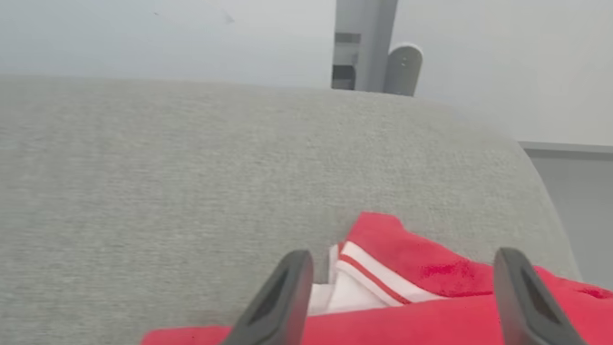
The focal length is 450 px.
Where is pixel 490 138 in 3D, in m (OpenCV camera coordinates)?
(0.156, -0.030, 0.361)

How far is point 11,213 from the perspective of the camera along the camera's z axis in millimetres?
290

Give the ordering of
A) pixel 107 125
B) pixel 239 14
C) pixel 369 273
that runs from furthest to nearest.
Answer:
pixel 239 14
pixel 107 125
pixel 369 273

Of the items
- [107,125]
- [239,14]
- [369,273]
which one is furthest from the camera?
[239,14]

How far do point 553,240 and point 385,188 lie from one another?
126 millimetres

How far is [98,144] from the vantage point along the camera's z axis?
1.082 feet

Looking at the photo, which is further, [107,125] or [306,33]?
[306,33]

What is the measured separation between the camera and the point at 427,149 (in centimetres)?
34.5

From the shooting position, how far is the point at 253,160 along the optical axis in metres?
0.326

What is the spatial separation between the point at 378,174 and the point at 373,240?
79 mm

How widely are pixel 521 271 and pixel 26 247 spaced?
273 mm

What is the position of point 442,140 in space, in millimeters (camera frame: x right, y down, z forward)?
(111, -27, 353)

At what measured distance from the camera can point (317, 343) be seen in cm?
20.0

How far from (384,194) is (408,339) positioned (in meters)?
0.128

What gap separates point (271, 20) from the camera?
1.759ft

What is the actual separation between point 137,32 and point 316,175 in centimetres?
32.2

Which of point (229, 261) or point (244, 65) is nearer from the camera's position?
point (229, 261)

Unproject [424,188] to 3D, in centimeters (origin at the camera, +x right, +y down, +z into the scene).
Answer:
(8.6, 1.1, 31.5)

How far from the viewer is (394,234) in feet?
0.845

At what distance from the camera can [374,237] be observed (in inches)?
10.11

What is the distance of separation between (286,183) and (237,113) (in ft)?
0.260

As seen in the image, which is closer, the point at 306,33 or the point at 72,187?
the point at 72,187

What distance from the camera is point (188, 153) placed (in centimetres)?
32.8
